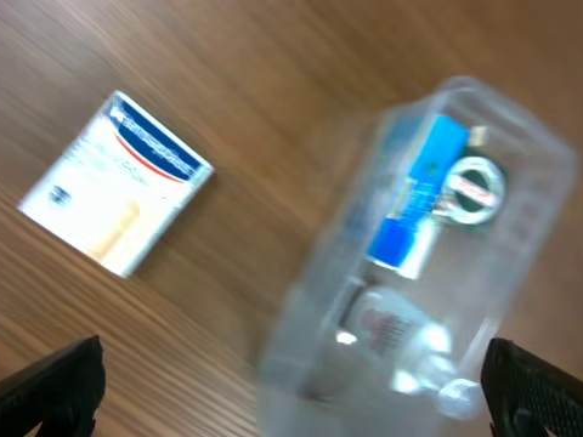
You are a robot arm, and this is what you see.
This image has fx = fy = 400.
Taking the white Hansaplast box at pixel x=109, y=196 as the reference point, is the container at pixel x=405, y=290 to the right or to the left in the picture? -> right
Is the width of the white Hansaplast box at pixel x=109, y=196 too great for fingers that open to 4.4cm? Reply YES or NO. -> YES.
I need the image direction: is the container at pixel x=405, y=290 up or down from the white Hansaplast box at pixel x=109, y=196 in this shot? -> down
